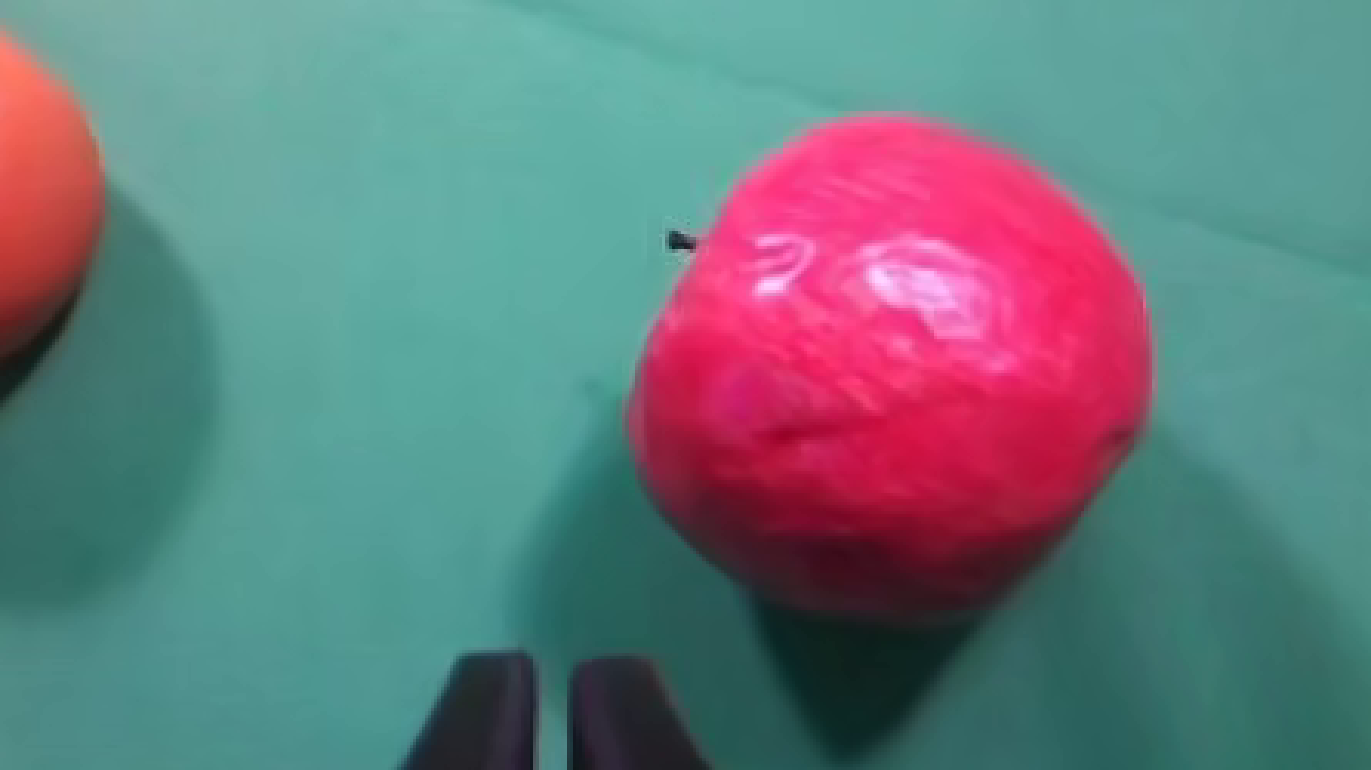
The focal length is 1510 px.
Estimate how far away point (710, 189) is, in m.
0.297
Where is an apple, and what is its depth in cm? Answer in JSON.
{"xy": [895, 380], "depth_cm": 20.3}
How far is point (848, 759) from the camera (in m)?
0.263
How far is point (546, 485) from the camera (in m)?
0.284
